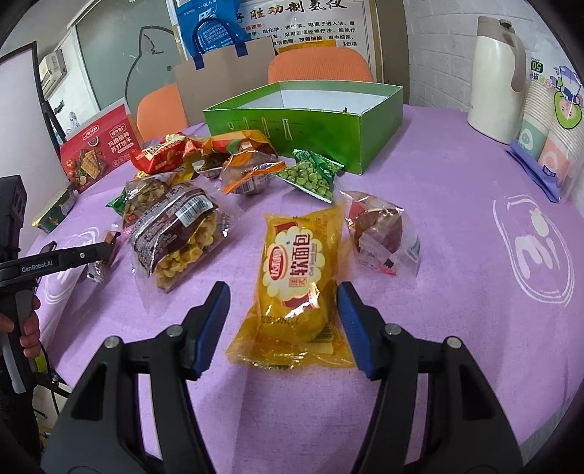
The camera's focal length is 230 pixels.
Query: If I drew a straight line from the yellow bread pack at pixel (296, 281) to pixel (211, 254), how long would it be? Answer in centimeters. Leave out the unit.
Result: 10.7
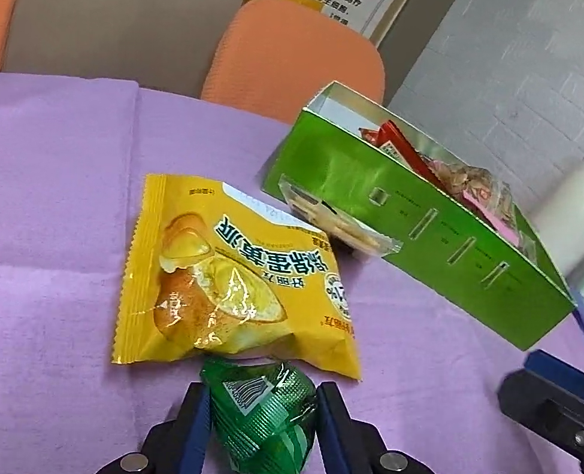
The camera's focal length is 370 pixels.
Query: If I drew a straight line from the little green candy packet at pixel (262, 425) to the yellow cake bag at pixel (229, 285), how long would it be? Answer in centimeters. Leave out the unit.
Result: 5.0
